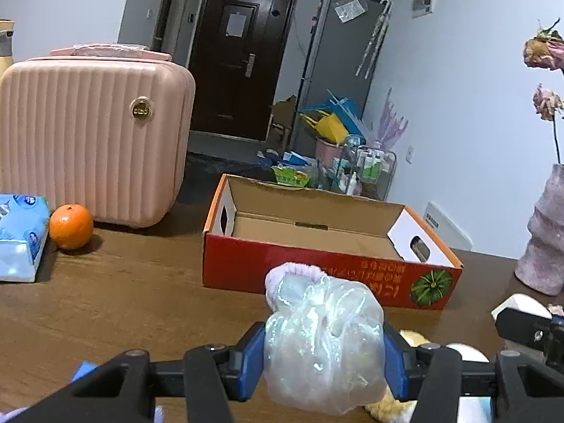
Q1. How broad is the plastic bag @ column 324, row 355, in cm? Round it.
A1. 4 centimeters

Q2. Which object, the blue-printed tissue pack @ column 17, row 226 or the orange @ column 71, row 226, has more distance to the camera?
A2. the orange

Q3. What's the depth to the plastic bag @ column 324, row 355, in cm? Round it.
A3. 13 centimeters

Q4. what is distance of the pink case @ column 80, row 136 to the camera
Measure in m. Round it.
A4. 0.39 meters

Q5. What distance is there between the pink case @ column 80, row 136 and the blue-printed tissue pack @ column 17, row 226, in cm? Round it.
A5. 15 centimeters

